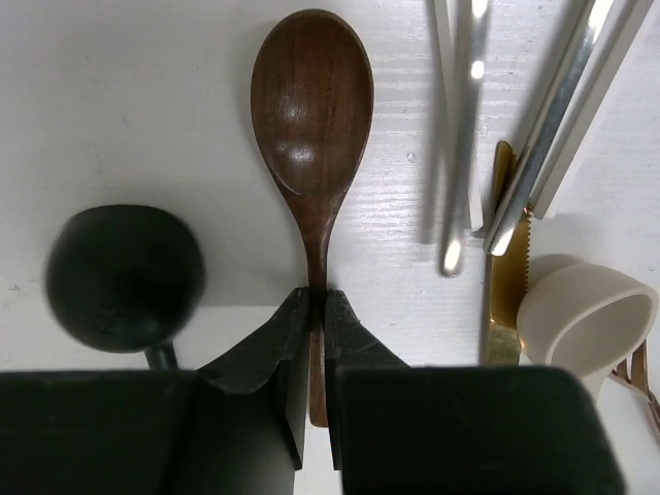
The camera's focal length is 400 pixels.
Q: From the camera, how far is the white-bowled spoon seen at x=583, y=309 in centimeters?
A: 12.9
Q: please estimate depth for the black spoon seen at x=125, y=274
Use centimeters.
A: 11.8
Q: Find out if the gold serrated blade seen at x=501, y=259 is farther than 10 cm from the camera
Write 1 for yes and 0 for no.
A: 1
